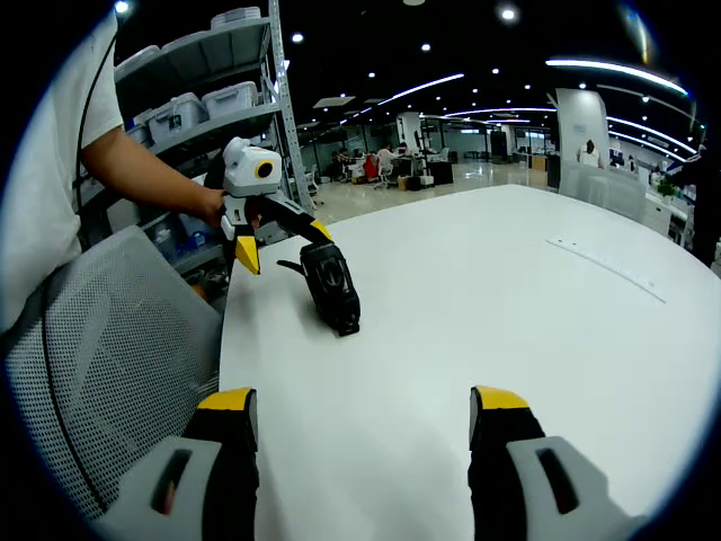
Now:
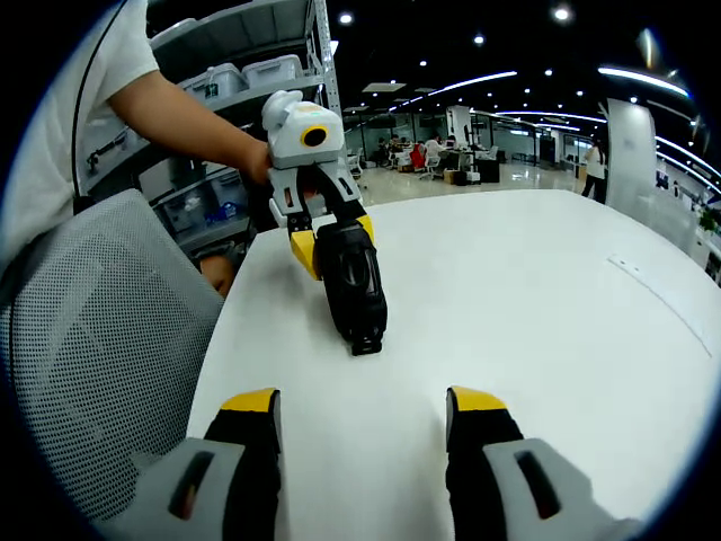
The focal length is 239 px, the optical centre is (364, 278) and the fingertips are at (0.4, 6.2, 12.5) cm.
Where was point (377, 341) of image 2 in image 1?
[355, 323]
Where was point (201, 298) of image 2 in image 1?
[203, 316]
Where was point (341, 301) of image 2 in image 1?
[326, 298]
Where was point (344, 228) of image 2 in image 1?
[320, 246]
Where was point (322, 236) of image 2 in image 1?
[304, 254]
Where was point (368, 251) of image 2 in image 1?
[341, 261]
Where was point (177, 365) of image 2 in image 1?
[191, 377]
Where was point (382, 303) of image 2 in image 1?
[354, 296]
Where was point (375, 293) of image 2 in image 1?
[349, 290]
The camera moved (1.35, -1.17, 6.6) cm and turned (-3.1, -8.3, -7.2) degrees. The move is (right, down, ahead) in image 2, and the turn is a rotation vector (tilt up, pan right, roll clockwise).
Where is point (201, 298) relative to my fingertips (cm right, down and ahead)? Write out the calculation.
Match in image 1: (203, 316)
Lens distortion: large, but it has little effect on this depth
Corrected for the turn = (203, 316) rotated by (3.1, 8.3, 7.2) degrees = (247, 284)
Shift in x = 247 - 201 = 46 px
Pixels from centre = 247 - 364 = -117 px
Depth = (focal length · move right - pixels from centre · move ahead) / shift = (239 · 1.35 - (-117) · 6.6) / 46 = (322.65 - (-772.2)) / 46 = 1094.85 / 46 = 23.8 cm
Right of the camera ≈ -19.6 cm
Down from the camera ≈ 2.3 cm
Offset = (right, down, depth) - fingertips = (-19.6, 2.3, 23.8) - (0.4, 6.2, 12.5) = (-20.0, -3.9, 11.3) cm
Would the fingertips close on that exact spot? no
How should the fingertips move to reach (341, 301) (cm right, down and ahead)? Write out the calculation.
Match in image 1: (326, 298)
Lens distortion: small
Corrected for the turn = (326, 298) rotated by (3.1, 8.3, 7.2) degrees = (360, 282)
Shift in x = 360 - 341 = 19 px
Pixels from centre = 360 - 364 = -4 px
Depth = (focal length · move right - pixels from centre · move ahead) / shift = (239 · 1.35 - (-4) · 6.6) / 19 = (322.65 - (-26.4)) / 19 = 349.05 / 19 = 18.4 cm
Right of the camera = (x - centre x) · depth / focal length = (341 - 364) · 18.4 / 239 = -1.8 cm
Down from the camera = (y - centre y) · depth / focal length = (301 - 278) · 18.4 / 239 = 1.8 cm
Offset = (right, down, depth) - fingertips = (-1.8, 1.8, 18.4) - (0.4, 6.2, 12.5) = (-2.2, -4.4, 5.9) cm
Would the fingertips close on that exact spot? no
